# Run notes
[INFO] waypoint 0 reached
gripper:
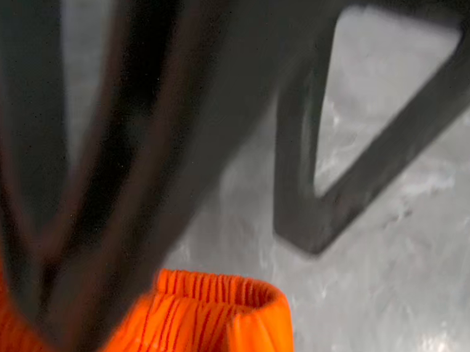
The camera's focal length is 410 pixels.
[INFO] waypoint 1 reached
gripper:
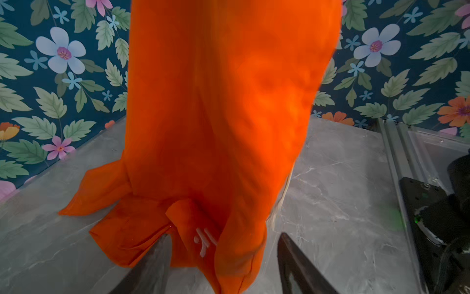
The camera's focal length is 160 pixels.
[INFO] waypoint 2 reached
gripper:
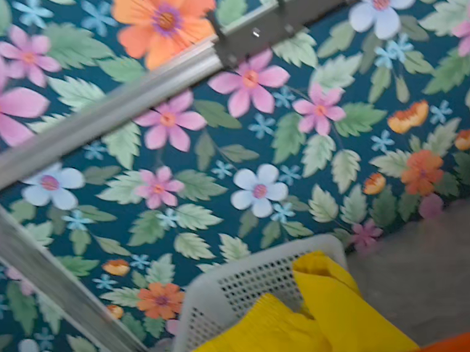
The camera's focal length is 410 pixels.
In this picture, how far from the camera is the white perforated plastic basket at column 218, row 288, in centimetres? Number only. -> 67.3
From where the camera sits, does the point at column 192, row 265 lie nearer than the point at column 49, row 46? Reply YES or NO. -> NO.
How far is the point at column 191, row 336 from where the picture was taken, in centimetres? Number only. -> 61.1
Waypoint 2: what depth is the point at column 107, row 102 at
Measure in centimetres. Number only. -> 53.8
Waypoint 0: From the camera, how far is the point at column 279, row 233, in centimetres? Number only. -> 10.9
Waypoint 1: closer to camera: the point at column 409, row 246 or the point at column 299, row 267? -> point at column 299, row 267
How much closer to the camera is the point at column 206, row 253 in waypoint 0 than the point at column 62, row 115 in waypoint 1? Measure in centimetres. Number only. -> 23.3
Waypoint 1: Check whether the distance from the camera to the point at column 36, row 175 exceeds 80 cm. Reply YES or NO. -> NO.
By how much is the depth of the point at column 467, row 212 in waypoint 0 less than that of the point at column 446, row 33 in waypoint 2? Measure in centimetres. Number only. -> 39.1
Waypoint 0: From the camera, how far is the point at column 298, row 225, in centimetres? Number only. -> 10.6
